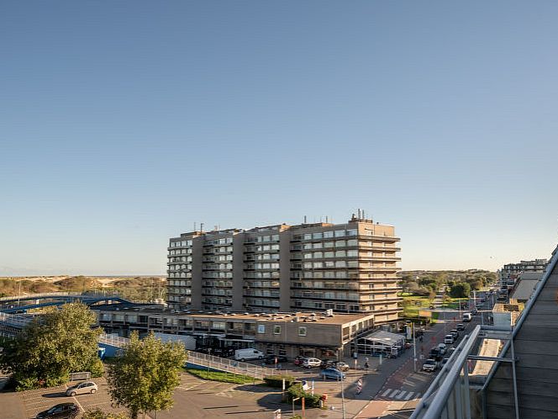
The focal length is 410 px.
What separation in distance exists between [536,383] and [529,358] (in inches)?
21.9

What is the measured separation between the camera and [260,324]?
59.2 meters

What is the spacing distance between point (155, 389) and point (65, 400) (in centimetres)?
1382

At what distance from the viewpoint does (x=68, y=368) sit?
40.9m

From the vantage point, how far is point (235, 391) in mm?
40072

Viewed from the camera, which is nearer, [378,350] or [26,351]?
[26,351]

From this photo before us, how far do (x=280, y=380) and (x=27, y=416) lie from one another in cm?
2166

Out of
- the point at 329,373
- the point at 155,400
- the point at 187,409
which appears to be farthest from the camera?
the point at 329,373

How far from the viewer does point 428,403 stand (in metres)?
4.35

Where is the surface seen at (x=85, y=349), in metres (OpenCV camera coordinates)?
(-19.51, 14.15, 41.62)

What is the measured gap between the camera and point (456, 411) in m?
5.12

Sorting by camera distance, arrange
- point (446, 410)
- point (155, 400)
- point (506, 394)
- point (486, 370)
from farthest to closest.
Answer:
point (155, 400) → point (486, 370) → point (506, 394) → point (446, 410)

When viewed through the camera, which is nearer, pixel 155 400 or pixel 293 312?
pixel 155 400

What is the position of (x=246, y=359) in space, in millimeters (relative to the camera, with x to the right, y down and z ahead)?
(-4388, 20551, 55829)

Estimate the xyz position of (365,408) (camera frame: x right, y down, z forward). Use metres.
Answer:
(7.54, 17.22, 35.05)

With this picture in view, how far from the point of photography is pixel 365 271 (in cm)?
7287

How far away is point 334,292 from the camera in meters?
74.7

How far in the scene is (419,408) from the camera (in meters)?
4.07

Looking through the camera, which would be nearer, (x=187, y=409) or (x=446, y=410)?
(x=446, y=410)

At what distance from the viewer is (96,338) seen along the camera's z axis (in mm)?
43773

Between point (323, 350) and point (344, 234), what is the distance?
83.0 ft

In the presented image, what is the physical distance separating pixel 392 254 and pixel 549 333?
71704 millimetres

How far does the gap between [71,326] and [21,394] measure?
7.05 meters
